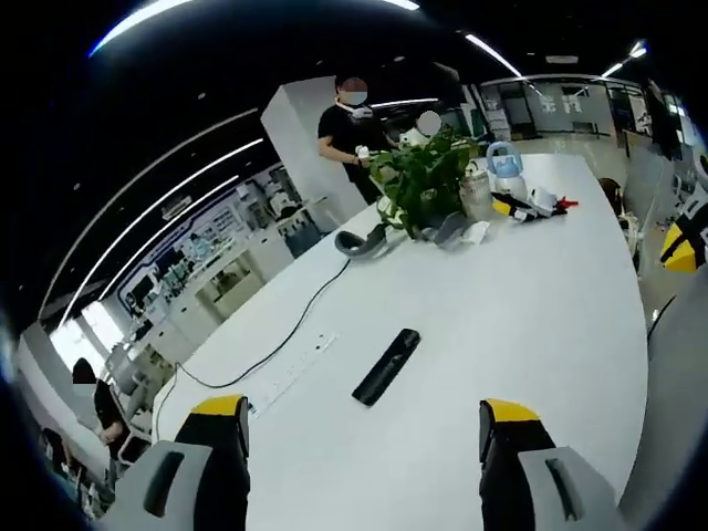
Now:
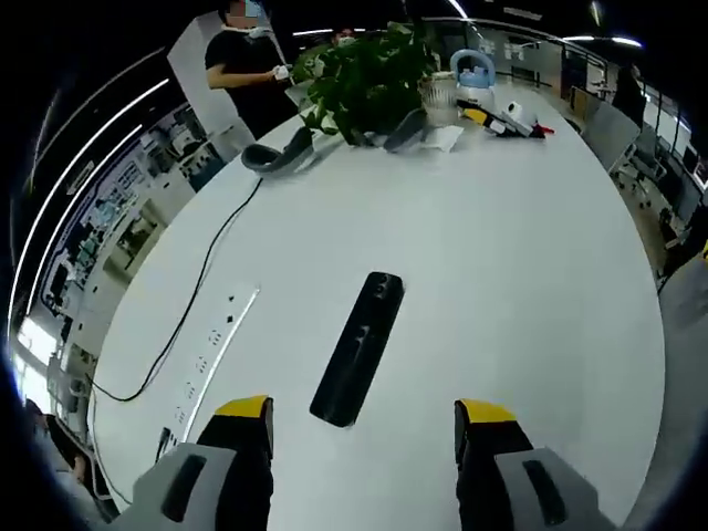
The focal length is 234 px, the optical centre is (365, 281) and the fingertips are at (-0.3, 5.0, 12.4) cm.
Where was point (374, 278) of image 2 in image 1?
[405, 331]
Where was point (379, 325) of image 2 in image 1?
[401, 358]
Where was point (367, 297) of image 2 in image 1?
[399, 341]
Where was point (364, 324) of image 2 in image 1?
[395, 355]
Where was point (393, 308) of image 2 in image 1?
[410, 350]
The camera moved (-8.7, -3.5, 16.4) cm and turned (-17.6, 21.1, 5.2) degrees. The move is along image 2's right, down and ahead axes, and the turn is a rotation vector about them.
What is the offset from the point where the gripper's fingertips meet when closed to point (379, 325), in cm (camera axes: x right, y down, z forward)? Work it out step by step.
In image 1: (401, 358)
Lens distortion: small
Without the rotation = (401, 358) rotated by (17.6, -21.1, -5.2) degrees = (317, 284)
Disparity in x = 317 - 379 = -62 px
Pixels from centre = 317 - 365 = -48 px
Depth = (focal length × move right - pixels from centre × move ahead) / disparity = (234 × (-8.7) - (-48) × 16.4) / (-62) = (-2035.8 - (-787.2)) / (-62) = -1248.6 / (-62) = 20.1 cm
Right of the camera = (x - centre x) × depth / focal length = (379 - 365) × 20.1 / 234 = 1.2 cm
Down from the camera = (y - centre y) × depth / focal length = (325 - 281) × 20.1 / 234 = 3.8 cm
From the fingertips = (right, down, depth) - fingertips = (1.2, 3.8, 20.1) - (-0.3, 5.0, 12.4) = (1.5, -1.2, 7.7) cm
Between the fingers? no
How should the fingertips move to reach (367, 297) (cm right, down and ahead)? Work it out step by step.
In image 1: (399, 341)
Lens distortion: small
Without the rotation = (399, 341) rotated by (17.6, -21.1, -5.2) degrees = (313, 268)
Disparity in x = 313 - 367 = -54 px
Pixels from centre = 313 - 365 = -52 px
Depth = (focal length × move right - pixels from centre × move ahead) / disparity = (234 × (-8.7) - (-52) × 16.4) / (-54) = (-2035.8 - (-852.8)) / (-54) = -1183 / (-54) = 21.9 cm
Right of the camera = (x - centre x) × depth / focal length = (367 - 365) × 21.9 / 234 = 0.2 cm
Down from the camera = (y - centre y) × depth / focal length = (297 - 281) × 21.9 / 234 = 1.5 cm
From the fingertips = (right, down, depth) - fingertips = (0.2, 1.5, 21.9) - (-0.3, 5.0, 12.4) = (0.5, -3.5, 9.5) cm
Between the fingers? no
